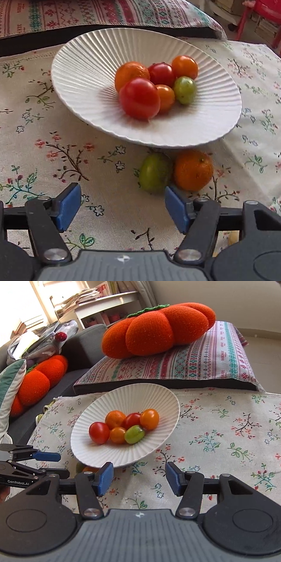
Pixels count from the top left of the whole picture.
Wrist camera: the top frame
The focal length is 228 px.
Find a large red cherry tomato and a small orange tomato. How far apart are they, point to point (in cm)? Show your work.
Large red cherry tomato: at (140, 98), depth: about 19.9 cm
Small orange tomato: at (166, 98), depth: about 23.2 cm
Difference across the image: about 3.0 cm
Depth difference = 23.2 - 19.9 = 3.3 cm
Total distance = sqrt(difference across the image^2 + depth difference^2) = sqrt(3.0^2 + 3.3^2) = 4.5 cm
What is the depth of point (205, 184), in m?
0.187
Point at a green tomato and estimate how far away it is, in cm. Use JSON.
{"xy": [185, 90], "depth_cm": 23.9}
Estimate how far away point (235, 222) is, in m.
0.087
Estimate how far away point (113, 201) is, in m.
0.182
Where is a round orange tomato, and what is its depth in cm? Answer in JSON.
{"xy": [185, 67], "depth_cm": 25.7}
